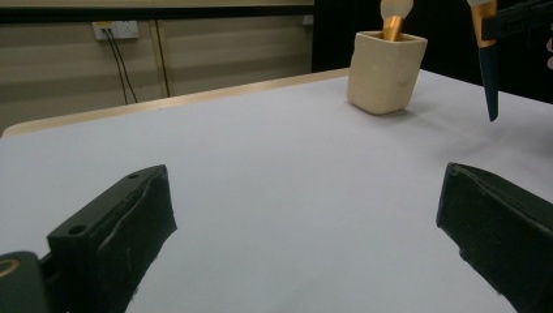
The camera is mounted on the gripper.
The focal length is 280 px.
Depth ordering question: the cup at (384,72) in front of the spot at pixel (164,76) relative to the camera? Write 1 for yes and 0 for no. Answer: 1
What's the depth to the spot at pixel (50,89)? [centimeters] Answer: The spot at pixel (50,89) has a depth from the camera of 118.8 cm.
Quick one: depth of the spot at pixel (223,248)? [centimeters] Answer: The camera sees the spot at pixel (223,248) at a depth of 21.4 cm.
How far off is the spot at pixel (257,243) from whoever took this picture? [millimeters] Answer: Along the camera's viewing axis, the spot at pixel (257,243) is 220 mm out.
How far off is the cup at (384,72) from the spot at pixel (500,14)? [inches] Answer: A straight line from the spot at pixel (500,14) to the cup at (384,72) would be 5.2 in long.
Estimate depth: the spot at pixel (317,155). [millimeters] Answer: The distance between the lens and the spot at pixel (317,155) is 331 mm.
